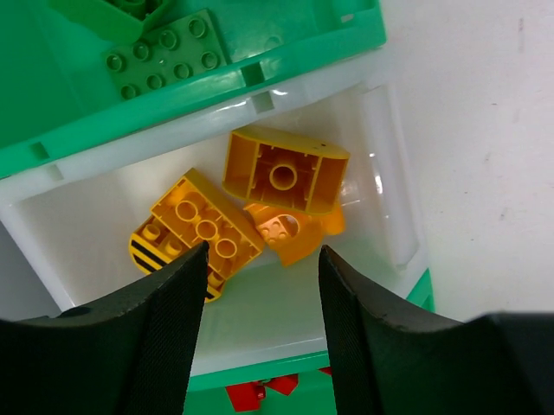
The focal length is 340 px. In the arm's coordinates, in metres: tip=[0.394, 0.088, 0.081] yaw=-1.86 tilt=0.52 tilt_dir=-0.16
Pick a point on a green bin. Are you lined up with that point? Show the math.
Green bin: pixel (286, 65)
Going straight down, the gripper lands at: (273, 206)
Offset right in the image ≈ 0.009 m
Offset up in the image ≈ 0.075 m
Image right, in the arm's axes = (cos(yaw), sin(yaw)) = (cos(-1.86), sin(-1.86)) = (-0.285, -0.958)
Image up, in the arm's axes = (-sin(yaw), cos(yaw)) = (0.958, -0.285)
Move = offset right × image right + offset up × image up = 0.009 × (-0.285, -0.958) + 0.075 × (0.958, -0.285) = (0.069, -0.030) m
Goal = tip + move = (0.394, 0.088) + (0.069, -0.030) = (0.463, 0.058) m
Distance to move = √(0.069² + (-0.030)²) = 0.075 m
Lined up (within 0.02 m)? 0.075 ≥ 0.02, so no
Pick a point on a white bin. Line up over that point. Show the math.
White bin: pixel (387, 217)
Going straight down, the gripper lands at: (273, 206)
Offset right in the image ≈ 0.059 m
Offset up in the image ≈ 0.006 m (measured in the arm's xy plane; from this camera angle, the point appears below the landing spot)
Image right, in the arm's axes = (cos(yaw), sin(yaw)) = (cos(-1.86), sin(-1.86)) = (-0.285, -0.958)
Image up, in the arm's axes = (-sin(yaw), cos(yaw)) = (0.958, -0.285)
Move = offset right × image right + offset up × image up = 0.059 × (-0.285, -0.958) + 0.006 × (0.958, -0.285) = (-0.011, -0.058) m
Goal = tip + move = (0.394, 0.088) + (-0.011, -0.058) = (0.383, 0.030) m
Distance to move = √((-0.011)² + (-0.058)²) = 0.059 m
Lined up already (within 0.02 m)? 0.059 ≥ 0.02, so no
